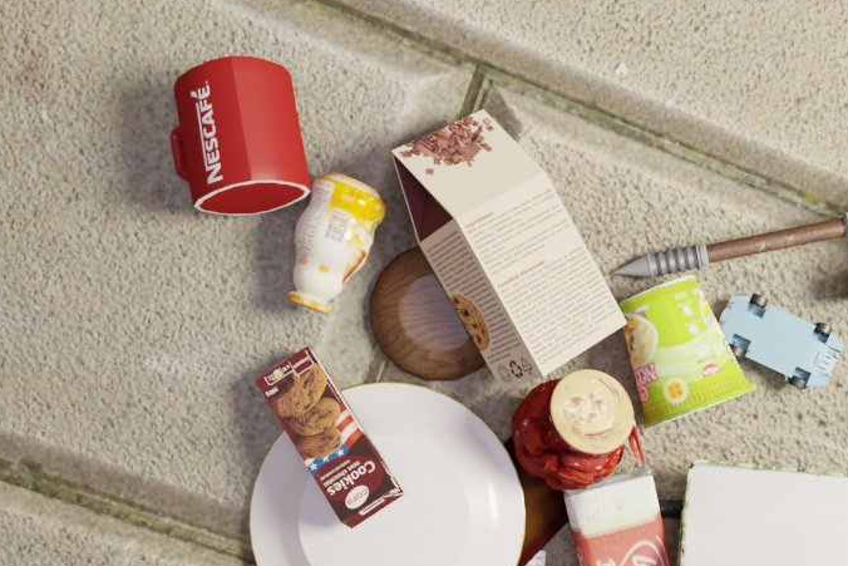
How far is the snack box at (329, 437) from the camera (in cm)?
92.9
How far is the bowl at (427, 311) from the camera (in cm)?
95.8
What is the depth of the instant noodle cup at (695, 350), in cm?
96.1
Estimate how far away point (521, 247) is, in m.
0.888
